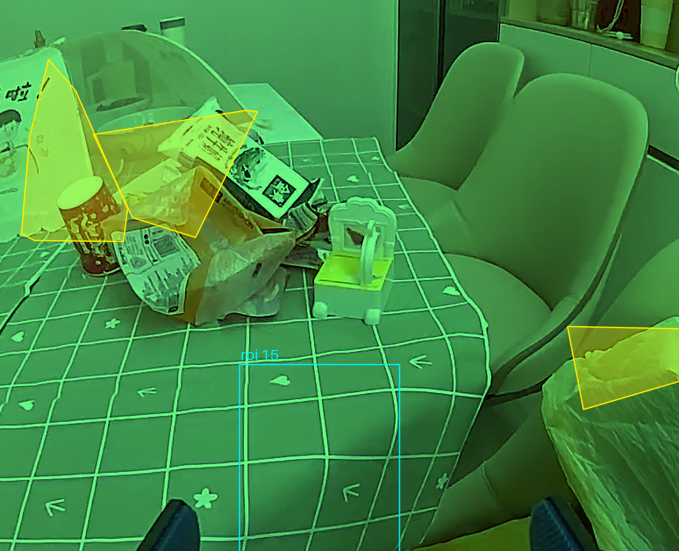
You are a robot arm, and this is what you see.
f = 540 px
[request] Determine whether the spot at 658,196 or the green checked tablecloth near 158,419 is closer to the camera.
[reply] The green checked tablecloth near 158,419.
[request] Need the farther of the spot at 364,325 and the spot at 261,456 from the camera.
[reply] The spot at 364,325.
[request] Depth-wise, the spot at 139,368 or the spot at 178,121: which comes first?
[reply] The spot at 139,368.
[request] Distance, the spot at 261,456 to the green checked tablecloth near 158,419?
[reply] About 8.1 cm.
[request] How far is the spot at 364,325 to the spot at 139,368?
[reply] About 17.8 cm.
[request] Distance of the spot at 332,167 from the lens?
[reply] About 75.0 cm.
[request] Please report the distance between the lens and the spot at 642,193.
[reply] About 100.1 cm.
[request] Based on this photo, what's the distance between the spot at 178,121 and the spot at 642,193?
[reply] About 90.4 cm.
